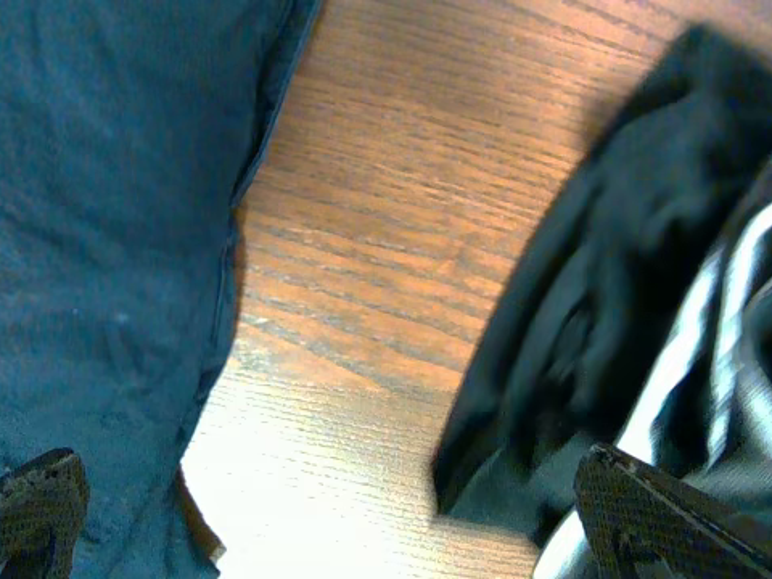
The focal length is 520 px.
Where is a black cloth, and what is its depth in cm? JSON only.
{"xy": [642, 209], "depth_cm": 26.0}
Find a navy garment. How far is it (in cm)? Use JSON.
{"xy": [42, 129], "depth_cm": 17.4}
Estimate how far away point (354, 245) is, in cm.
25.2
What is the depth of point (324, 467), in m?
0.254
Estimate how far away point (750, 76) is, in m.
0.266
